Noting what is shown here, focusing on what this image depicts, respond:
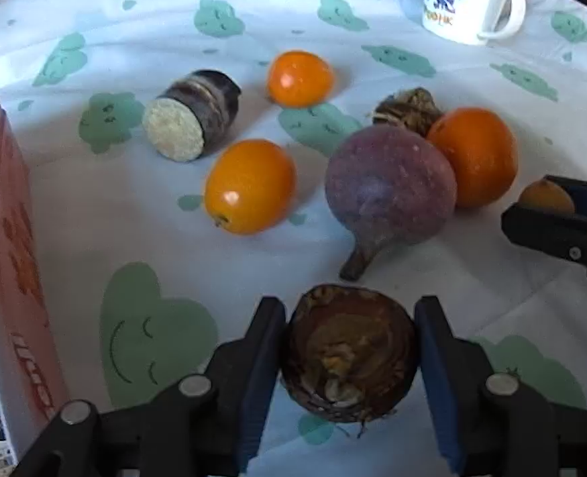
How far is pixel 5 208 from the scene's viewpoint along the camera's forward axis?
0.134 m

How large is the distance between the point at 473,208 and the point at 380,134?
7.3 cm

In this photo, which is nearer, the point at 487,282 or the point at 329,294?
the point at 329,294

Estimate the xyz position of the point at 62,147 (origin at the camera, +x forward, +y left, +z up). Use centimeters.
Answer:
(21.0, 13.8, 5.0)

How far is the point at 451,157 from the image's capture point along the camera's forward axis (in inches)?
6.52

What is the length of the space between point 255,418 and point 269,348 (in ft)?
0.065

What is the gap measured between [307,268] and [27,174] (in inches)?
6.41

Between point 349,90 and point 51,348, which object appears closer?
point 51,348

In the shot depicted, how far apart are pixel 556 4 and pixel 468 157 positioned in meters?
0.399

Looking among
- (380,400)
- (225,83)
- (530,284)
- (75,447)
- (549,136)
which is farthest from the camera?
(549,136)

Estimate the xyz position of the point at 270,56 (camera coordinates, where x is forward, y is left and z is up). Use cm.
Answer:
(28.9, 2.1, 13.7)

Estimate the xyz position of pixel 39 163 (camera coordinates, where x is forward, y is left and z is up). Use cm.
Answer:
(20.1, 14.8, 3.9)

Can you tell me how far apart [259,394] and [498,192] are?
0.459 feet

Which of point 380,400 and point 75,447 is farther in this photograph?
point 380,400

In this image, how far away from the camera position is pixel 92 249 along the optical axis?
16.3cm

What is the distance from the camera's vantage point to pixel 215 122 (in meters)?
0.193

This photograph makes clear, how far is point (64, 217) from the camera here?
175 mm

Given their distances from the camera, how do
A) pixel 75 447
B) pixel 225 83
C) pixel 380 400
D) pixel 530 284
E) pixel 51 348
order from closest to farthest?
pixel 75 447 < pixel 380 400 < pixel 51 348 < pixel 530 284 < pixel 225 83

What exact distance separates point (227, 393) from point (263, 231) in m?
0.098

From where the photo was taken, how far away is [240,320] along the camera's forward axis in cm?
14.5

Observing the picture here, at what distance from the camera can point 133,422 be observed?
0.076 metres

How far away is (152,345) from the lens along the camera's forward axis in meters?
0.136

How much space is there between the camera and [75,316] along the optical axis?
0.142m
